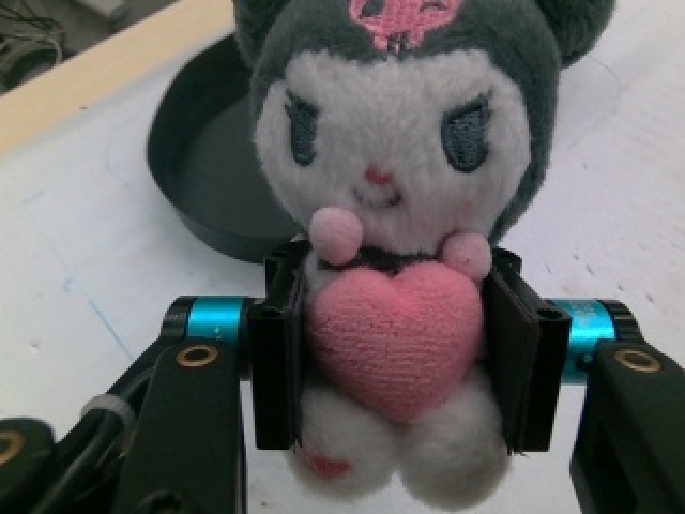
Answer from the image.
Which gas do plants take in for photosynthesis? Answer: Carbon dioxide
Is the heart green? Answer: No, it's pink.
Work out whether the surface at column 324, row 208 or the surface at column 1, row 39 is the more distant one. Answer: the surface at column 1, row 39
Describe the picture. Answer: A black gripper holds a plush toy with a dark hood and a pink heart above a white surface, with a black pan-like dish behind it.
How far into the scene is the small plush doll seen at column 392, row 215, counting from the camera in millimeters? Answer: approximately 67 mm
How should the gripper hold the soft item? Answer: Squeeze it gently around the middle so it stays put without being crushed.
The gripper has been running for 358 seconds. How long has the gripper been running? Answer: It has been running for 358 seconds.
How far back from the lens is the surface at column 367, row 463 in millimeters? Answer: approximately 71 mm
